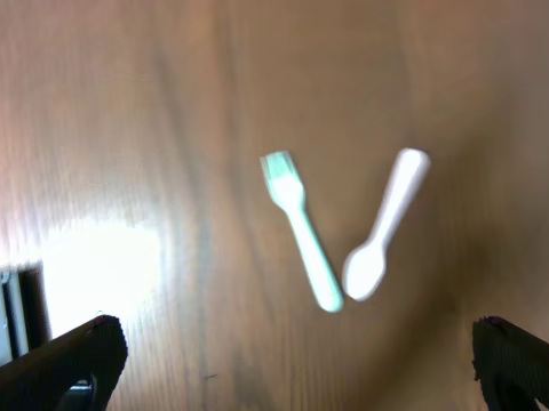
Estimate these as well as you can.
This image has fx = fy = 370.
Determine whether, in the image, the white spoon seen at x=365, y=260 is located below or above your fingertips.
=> The white spoon seen at x=365, y=260 appears above the fingertips in the image.
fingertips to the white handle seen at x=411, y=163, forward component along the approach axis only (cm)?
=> Looking down the gripper's axis, the fingertips are behind the white handle seen at x=411, y=163 by 29.0 cm.
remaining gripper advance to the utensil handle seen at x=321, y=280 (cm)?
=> Measured along the approach axis, the fingertips are short of the utensil handle seen at x=321, y=280 by 21.9 cm.
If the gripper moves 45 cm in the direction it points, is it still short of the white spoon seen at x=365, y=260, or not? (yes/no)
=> No.
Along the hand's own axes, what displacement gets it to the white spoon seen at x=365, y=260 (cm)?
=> In the end effector's own frame, reaching the white spoon seen at x=365, y=260 takes a move of 7.1 cm to the right, 13.6 cm down and 23.2 cm forward.
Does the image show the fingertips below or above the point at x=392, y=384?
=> In the image, the fingertips are above the point at x=392, y=384.
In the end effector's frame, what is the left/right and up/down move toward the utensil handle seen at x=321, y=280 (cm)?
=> The alignment correction needed for the utensil handle seen at x=321, y=280 in the gripper frame is 2.8 cm to the right and 14.9 cm down.
